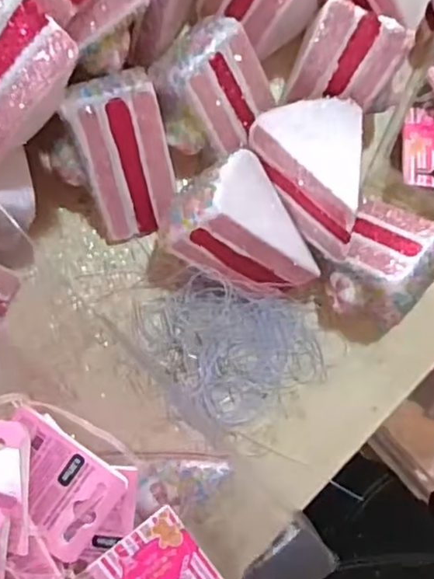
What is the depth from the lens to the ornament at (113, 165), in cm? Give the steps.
Opposite edges: (99, 77), (145, 236)
Physical span parallel to the image plane ≈ 9.4 cm
Span in the image = √((145 - 99)² + (236 - 77)²) = 166 px
Focal length ≈ 610 px
Depth = focal length · physical span / span in the image = 610 · 9.4 / 166 = 34.5 cm
